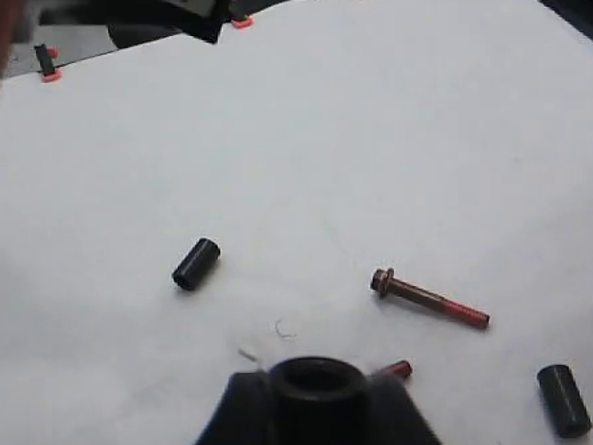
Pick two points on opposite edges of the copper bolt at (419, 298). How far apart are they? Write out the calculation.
Physical span ≈ 7.3 cm
Edge pixels: (372, 276), (482, 328)
Span in the image = √((482 - 372)² + (328 - 276)²) = 122 px
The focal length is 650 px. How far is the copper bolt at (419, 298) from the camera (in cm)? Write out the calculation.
Depth = focal length · physical span / span in the image = 650 · 7.3 / 122 = 38.9 cm
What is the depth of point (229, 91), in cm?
59.5
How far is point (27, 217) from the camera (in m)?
0.506
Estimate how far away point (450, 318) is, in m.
0.401
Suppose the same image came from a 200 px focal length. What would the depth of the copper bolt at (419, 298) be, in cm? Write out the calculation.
Depth = focal length · physical span / span in the image = 200 · 7.3 / 122 = 12.0 cm
